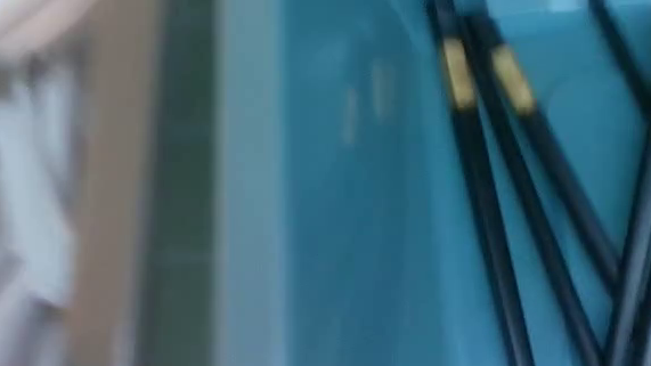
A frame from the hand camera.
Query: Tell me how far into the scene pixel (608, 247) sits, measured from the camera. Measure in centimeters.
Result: 27.8 centimeters.
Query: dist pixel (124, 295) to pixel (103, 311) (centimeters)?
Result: 0.5 centimeters.
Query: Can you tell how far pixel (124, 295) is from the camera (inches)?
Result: 8.4 inches.
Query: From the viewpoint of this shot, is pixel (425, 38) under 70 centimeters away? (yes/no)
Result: Yes.
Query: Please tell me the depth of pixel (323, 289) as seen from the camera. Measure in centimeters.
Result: 22.3 centimeters.
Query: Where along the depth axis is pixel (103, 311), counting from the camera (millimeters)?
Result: 213 millimeters.
